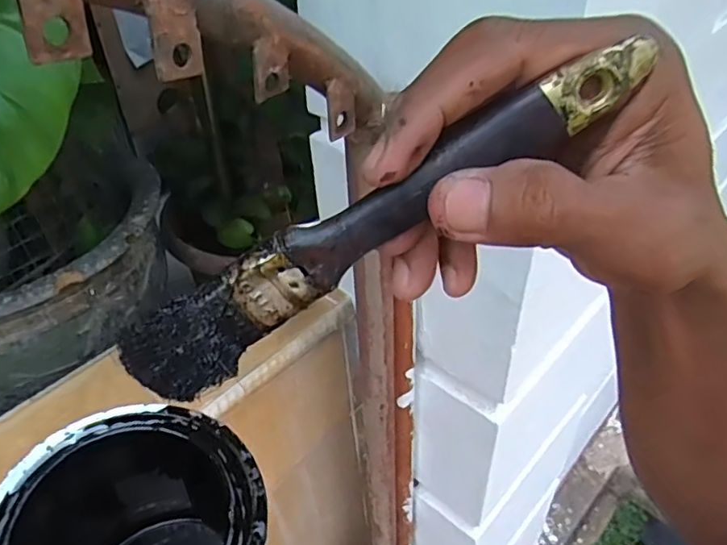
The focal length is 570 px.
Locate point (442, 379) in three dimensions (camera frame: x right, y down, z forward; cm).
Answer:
(10.1, 13.6, 73.1)

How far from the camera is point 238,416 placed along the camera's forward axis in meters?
0.661

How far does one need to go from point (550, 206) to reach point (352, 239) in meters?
0.055

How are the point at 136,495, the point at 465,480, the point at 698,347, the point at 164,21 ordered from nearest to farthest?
the point at 698,347, the point at 164,21, the point at 136,495, the point at 465,480

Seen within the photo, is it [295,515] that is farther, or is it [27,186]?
[295,515]

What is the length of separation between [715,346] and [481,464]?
58.6 centimetres

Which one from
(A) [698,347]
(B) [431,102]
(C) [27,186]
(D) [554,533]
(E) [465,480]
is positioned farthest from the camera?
(D) [554,533]

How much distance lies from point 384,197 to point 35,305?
625 millimetres

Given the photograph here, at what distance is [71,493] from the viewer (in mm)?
363

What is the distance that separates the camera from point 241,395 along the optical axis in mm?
659

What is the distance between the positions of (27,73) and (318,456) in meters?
0.630

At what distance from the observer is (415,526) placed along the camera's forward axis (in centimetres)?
99.9

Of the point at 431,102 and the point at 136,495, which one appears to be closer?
the point at 431,102

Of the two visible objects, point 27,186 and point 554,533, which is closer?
point 27,186

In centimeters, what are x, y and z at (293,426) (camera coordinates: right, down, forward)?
(-9.4, 20.8, 77.0)

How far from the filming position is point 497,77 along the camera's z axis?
0.479 feet

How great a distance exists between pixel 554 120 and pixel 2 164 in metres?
0.443

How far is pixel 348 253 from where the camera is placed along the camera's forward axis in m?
0.169

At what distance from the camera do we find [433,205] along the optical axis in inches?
6.06

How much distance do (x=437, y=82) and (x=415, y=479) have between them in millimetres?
844

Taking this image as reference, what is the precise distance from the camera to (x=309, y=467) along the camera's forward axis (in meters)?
0.839

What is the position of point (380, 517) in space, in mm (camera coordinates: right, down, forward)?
(25, 367, 859)

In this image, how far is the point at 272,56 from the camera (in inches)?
13.78
